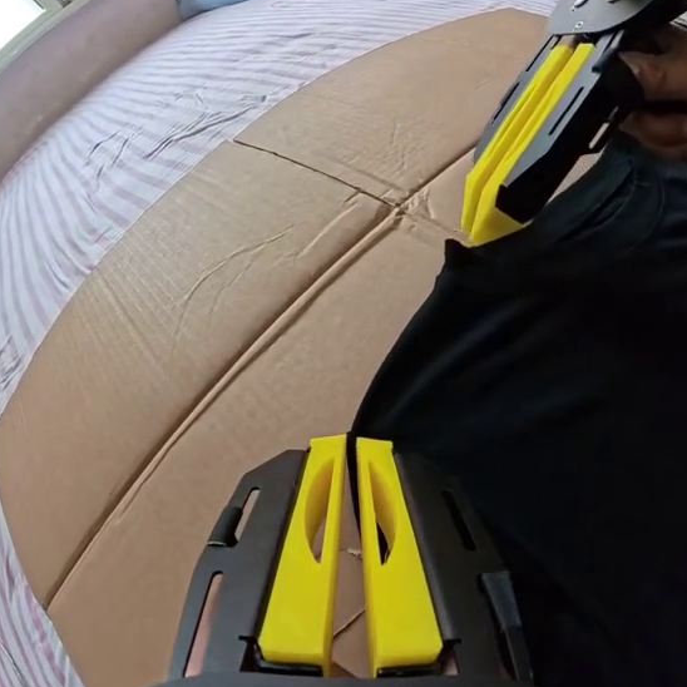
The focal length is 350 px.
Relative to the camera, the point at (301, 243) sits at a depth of 0.335 m.
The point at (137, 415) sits 0.304 m from the camera.
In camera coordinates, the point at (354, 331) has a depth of 0.283 m.
